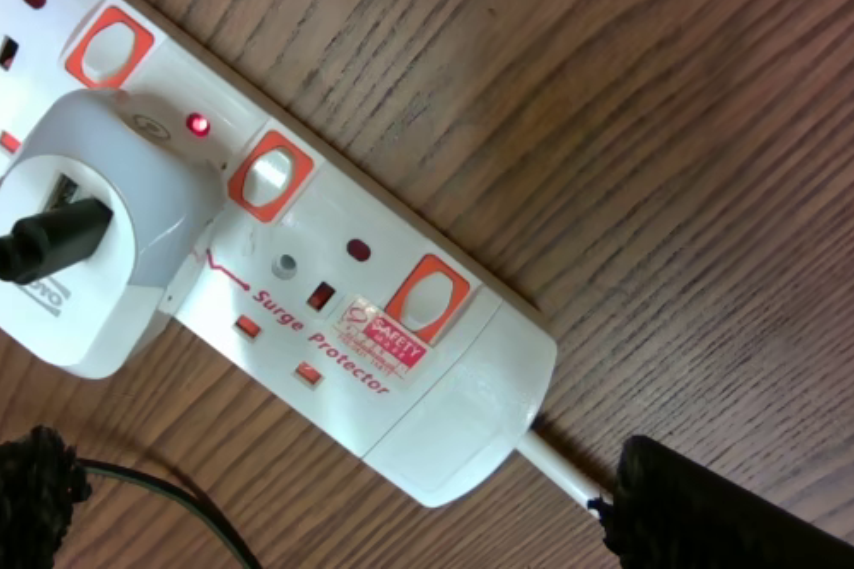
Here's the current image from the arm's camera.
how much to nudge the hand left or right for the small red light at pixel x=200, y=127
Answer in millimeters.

Left: 40 millimetres.

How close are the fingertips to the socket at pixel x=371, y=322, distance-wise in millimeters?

62 millimetres.

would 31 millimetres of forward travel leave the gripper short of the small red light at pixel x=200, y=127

Yes.

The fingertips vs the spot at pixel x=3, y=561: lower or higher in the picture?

Higher.

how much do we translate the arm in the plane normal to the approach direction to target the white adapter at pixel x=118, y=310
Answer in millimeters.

Left: 55 millimetres, up: 6 millimetres.

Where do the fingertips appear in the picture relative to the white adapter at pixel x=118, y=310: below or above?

Below.

